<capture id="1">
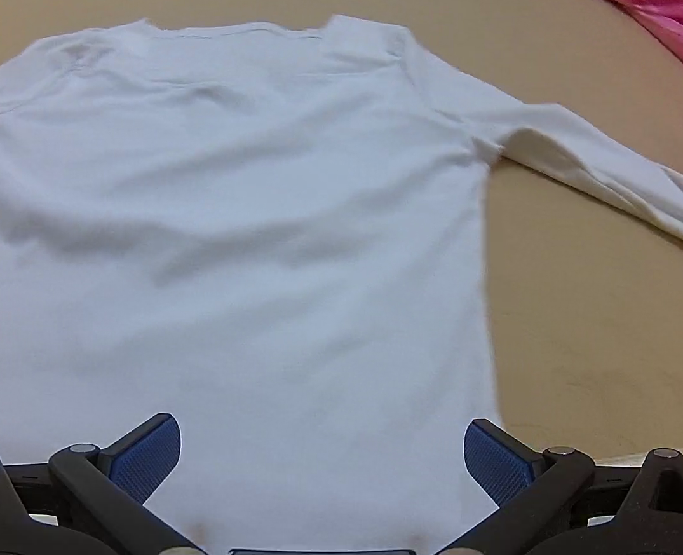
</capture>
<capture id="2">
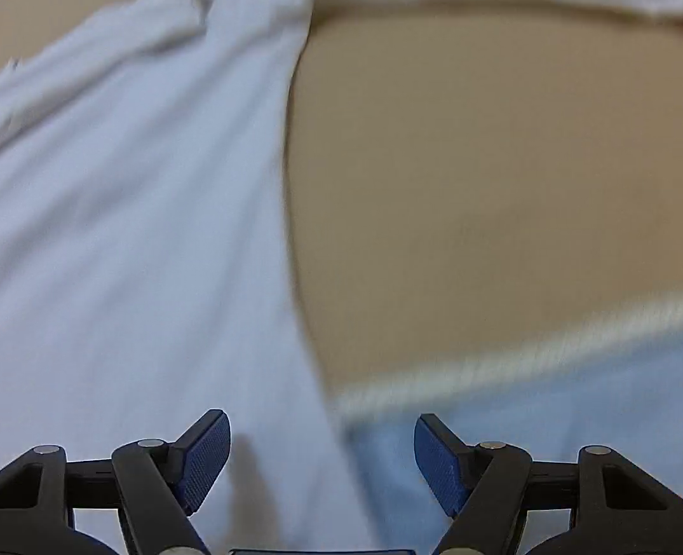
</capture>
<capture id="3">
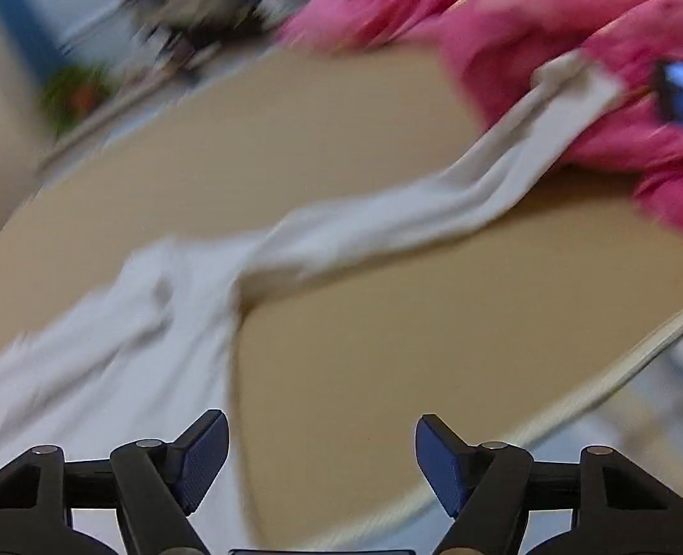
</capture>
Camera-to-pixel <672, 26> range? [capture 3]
That's 35.5 centimetres.
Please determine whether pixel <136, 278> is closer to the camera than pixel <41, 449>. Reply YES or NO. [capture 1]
NO
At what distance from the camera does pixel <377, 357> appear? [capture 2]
17.4 centimetres from the camera.
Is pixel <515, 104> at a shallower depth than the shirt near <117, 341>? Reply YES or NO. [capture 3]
YES
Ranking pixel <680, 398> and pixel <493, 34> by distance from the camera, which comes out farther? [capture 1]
Pixel <493, 34> is the farther one.
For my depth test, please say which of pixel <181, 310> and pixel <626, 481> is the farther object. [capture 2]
I think pixel <181, 310>.
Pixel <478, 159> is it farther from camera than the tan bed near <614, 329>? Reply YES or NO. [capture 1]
YES
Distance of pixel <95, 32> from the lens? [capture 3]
Depth: 224.5 centimetres.
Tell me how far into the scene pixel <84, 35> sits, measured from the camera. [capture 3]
Maybe 223.0 centimetres.
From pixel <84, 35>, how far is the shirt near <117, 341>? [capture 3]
Estimated: 258.1 centimetres.
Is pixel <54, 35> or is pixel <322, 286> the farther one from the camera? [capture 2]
Pixel <54, 35>, I'd say.
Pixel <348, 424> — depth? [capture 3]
Depth: 33.0 centimetres.
